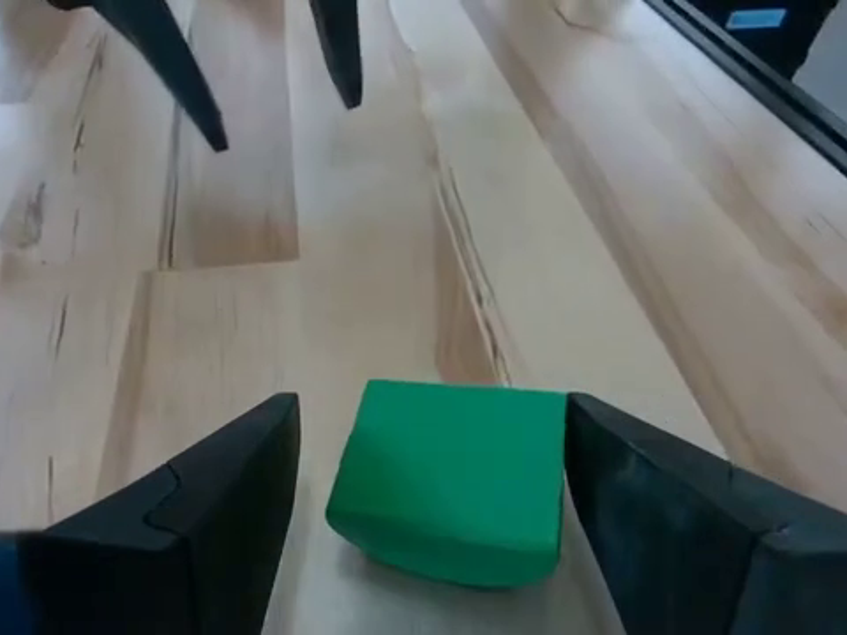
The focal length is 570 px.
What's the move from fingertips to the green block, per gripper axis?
0.1 centimeters to the right, then 0.1 centimeters down, then 1.7 centimeters back
